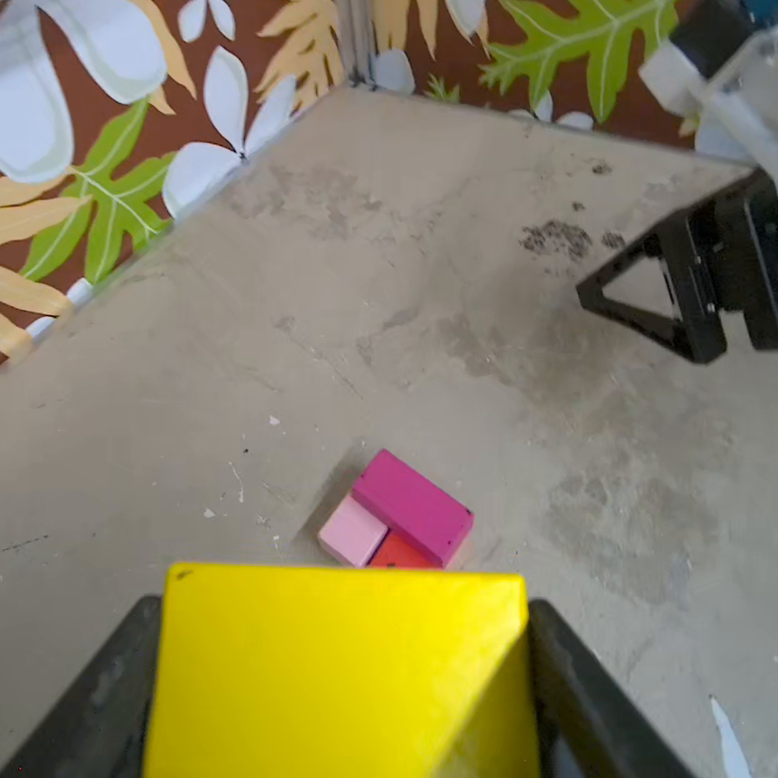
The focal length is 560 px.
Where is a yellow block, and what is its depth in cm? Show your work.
Pixel: (339, 681)
Edge pixels: (157, 675), (530, 686)
Apparent size = √((530 - 157)² + (686 - 675)²) = 373 px
Actual size ≈ 5.7 cm
Distance = focal length × actual size / apparent size = 560 × 5.7 / 373 = 8.6 cm
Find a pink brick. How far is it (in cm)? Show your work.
Pixel: (393, 491)
Edge pixels: (365, 471), (462, 543)
Apparent size = √((462 - 365)² + (543 - 471)²) = 121 px
Actual size ≈ 6.1 cm
Distance = focal length × actual size / apparent size = 560 × 6.1 / 121 = 28.2 cm
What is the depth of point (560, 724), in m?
0.08
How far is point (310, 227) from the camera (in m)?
0.53
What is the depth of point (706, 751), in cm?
25.0
